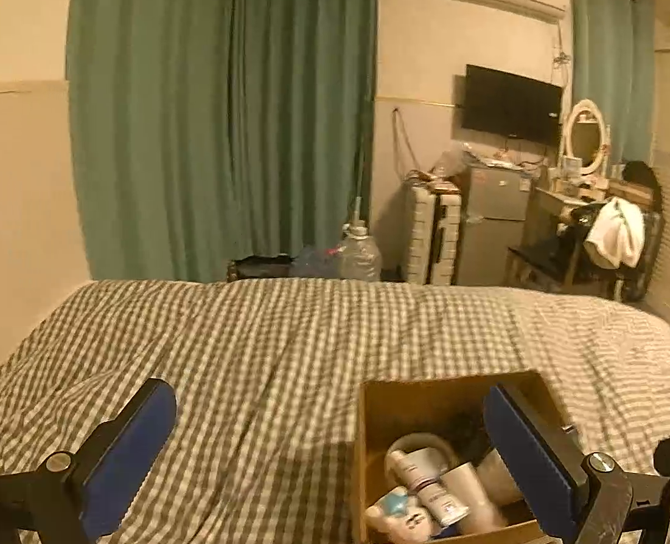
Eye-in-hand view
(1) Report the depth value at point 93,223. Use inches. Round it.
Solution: 37
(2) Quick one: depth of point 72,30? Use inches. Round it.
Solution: 26
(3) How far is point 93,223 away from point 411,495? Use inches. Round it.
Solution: 42
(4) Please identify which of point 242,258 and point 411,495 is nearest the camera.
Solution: point 411,495
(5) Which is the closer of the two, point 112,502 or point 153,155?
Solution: point 112,502
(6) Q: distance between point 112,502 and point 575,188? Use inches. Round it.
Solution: 104
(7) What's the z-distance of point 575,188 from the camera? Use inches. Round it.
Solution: 81
